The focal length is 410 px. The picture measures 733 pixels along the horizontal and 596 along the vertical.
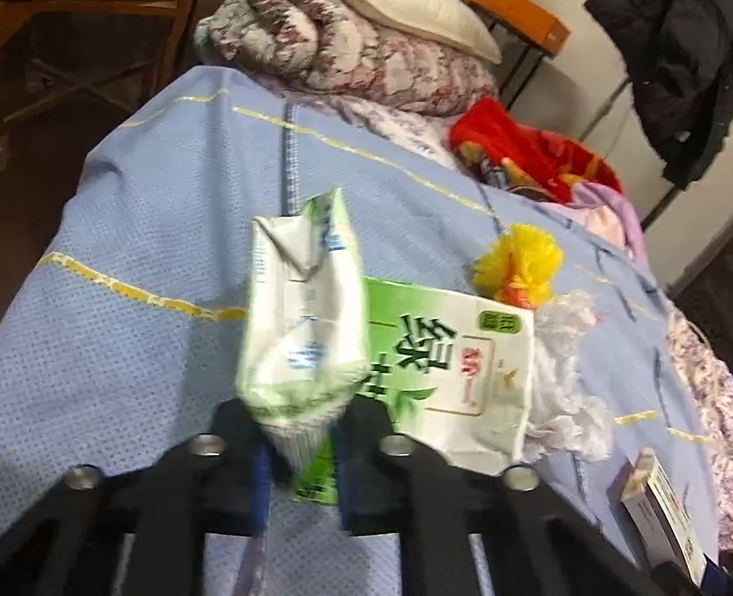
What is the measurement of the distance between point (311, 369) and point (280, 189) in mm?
140

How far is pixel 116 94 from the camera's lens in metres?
0.885

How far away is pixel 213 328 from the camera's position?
0.137 metres

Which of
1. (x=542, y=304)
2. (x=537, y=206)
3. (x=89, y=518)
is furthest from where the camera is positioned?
(x=537, y=206)

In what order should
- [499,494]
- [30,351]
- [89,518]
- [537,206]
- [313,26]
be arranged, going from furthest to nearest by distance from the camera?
[313,26] → [537,206] → [30,351] → [499,494] → [89,518]

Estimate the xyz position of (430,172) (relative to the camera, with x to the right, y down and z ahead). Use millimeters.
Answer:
(50, -93, 291)

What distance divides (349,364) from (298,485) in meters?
0.057

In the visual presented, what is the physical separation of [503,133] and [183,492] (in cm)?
103.3

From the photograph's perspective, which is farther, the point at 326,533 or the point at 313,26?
the point at 313,26

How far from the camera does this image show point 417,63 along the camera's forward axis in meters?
0.823

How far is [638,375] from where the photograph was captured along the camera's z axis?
10.41 inches

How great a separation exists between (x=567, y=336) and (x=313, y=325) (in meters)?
0.126

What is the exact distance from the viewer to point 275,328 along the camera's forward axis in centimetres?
8.9

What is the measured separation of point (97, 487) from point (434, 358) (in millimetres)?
107

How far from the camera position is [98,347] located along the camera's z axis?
0.111 meters

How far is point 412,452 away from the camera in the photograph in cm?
8.1

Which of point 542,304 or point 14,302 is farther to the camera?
point 542,304

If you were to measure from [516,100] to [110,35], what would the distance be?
168.1 cm

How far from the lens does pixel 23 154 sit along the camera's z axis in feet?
2.198

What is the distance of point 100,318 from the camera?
117mm

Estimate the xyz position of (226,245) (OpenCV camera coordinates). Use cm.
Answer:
(-5.8, -2.2, 16.1)

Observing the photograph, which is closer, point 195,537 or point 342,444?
point 195,537

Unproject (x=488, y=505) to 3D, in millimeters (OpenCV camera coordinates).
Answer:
(26, 43, 73)
